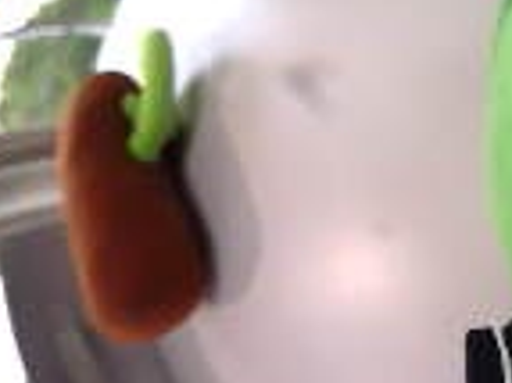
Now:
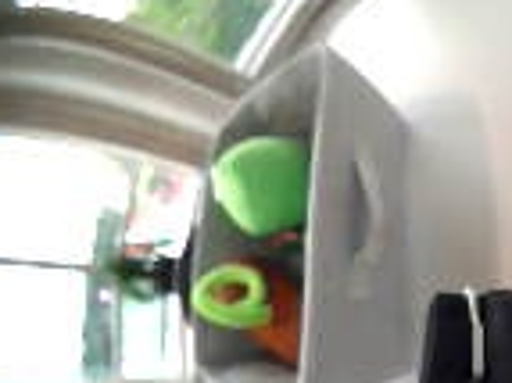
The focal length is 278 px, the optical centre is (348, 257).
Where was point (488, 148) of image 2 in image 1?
hidden
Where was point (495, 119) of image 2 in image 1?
hidden
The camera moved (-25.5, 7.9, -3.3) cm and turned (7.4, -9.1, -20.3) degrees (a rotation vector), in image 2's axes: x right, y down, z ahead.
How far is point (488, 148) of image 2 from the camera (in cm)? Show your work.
Same point in image 1: hidden, so can't triangulate
Depth by eye: about 26.2 cm
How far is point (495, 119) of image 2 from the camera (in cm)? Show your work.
Same point in image 1: hidden, so can't triangulate
Depth by eye: about 25.7 cm
